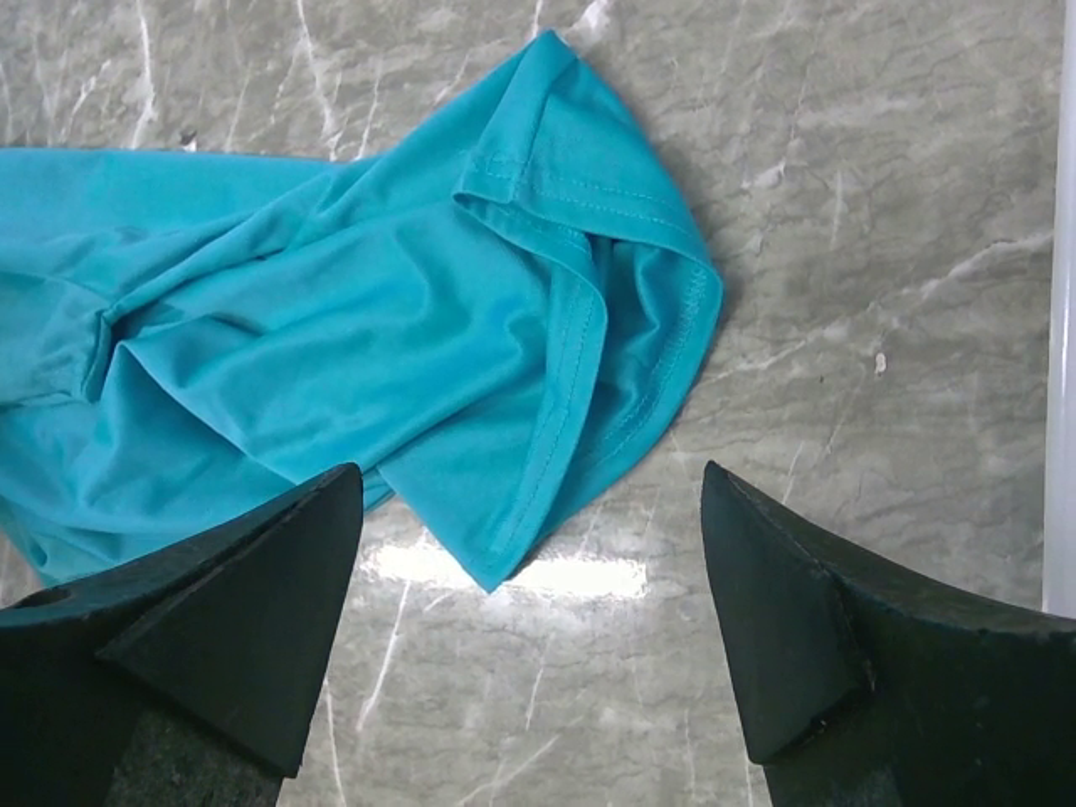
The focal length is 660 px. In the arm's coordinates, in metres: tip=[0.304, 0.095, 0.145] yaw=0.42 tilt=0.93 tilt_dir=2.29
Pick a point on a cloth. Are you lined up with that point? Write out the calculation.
Cloth: pixel (468, 311)
Spot straight below the gripper: (659, 445)
Offset right in the picture: about -0.082 m
Offset up in the picture: about 0.056 m
Picture right, in the arm's axes = (cos(yaw), sin(yaw)) = (cos(0.42), sin(0.42)) = (0.913, 0.408)
Picture up, in the arm's axes = (-sin(yaw), cos(yaw)) = (-0.408, 0.913)
Move = offset right * picture right + offset up * picture up = -0.082 * (0.913, 0.408) + 0.056 * (-0.408, 0.913) = (-0.098, 0.018) m
Goal = tip + move = (0.304, 0.095) + (-0.098, 0.018) = (0.206, 0.113) m
Length of the move = sqrt((-0.098)^2 + 0.018^2) = 0.100 m
Lined up (within 0.02 m)? 0.100 >= 0.02, so no
